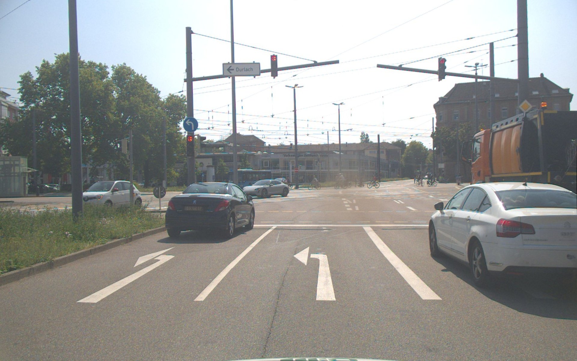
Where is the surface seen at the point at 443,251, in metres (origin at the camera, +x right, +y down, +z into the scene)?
(2.95, 1.38, 9.54)

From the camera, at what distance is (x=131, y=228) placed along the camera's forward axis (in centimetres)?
1183

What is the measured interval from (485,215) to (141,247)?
7.44 meters

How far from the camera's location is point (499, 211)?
679 cm

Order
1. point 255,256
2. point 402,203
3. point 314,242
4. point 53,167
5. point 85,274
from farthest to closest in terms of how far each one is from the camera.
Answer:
point 53,167, point 402,203, point 314,242, point 255,256, point 85,274

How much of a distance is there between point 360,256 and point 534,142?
5684 millimetres

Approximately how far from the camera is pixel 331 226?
15.7 m

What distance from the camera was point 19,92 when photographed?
73.6 metres

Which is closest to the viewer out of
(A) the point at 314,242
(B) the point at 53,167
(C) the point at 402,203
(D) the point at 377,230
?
(A) the point at 314,242

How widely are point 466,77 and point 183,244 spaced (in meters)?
14.4

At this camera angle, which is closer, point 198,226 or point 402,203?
point 198,226

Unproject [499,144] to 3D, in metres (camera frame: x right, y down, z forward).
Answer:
(5.86, -0.91, 13.83)

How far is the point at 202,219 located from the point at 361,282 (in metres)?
5.84

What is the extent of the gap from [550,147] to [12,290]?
38.3 feet

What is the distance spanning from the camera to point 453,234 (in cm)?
844

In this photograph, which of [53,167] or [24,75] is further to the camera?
[24,75]

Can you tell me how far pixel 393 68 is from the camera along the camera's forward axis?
787 inches

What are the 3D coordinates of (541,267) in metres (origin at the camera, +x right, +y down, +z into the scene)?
(3.15, 1.08, 6.14)

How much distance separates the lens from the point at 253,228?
1500 cm

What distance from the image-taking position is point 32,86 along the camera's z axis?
74.1 m

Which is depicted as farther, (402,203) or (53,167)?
(53,167)

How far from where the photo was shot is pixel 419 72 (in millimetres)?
20030

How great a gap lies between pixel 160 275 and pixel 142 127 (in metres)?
73.8
